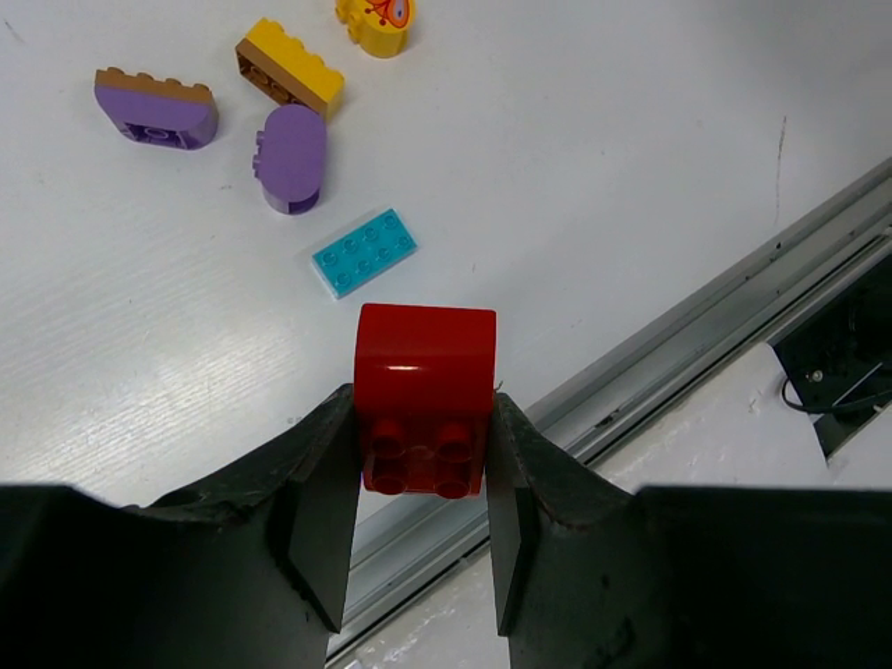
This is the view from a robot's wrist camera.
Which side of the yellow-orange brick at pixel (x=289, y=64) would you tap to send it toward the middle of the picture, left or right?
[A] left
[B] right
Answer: A
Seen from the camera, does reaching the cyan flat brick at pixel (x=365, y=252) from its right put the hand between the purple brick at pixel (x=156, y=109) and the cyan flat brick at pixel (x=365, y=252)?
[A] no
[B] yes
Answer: A
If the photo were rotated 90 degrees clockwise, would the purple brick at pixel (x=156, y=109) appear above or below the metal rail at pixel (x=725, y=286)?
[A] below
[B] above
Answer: B
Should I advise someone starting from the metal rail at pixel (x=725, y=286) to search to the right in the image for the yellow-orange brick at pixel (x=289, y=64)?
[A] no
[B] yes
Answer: A
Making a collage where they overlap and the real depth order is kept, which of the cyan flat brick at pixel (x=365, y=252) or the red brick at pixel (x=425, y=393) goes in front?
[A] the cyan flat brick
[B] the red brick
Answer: B
